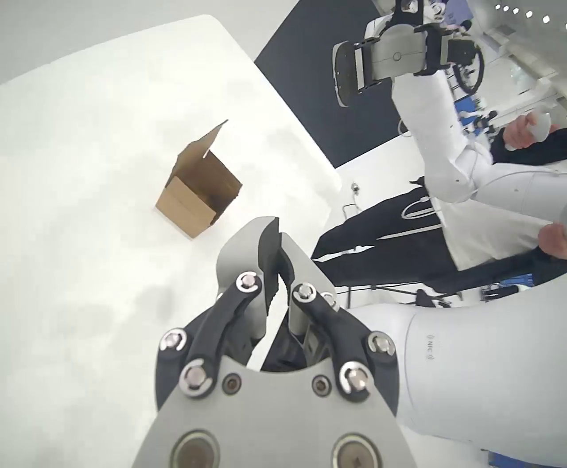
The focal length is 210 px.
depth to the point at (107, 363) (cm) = 26.3
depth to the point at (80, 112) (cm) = 30.2
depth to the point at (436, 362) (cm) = 30.9
